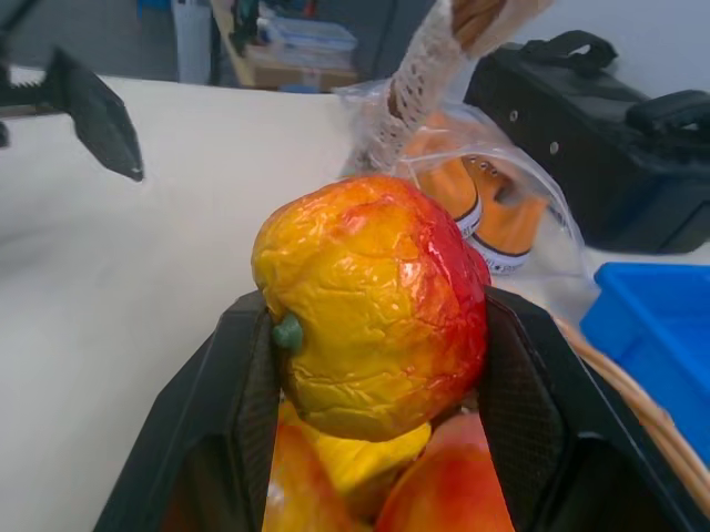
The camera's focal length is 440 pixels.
Quick one: depth of the point at (200,392)?
Answer:
~6.4cm
Compute the norm of the vector from the peach near (373,306) to the point at (273,353).
Answer:
~2.3cm
Nearer to camera: the point at (622,279), or the point at (379,335)?
Answer:
the point at (379,335)
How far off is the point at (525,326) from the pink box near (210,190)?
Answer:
not in view
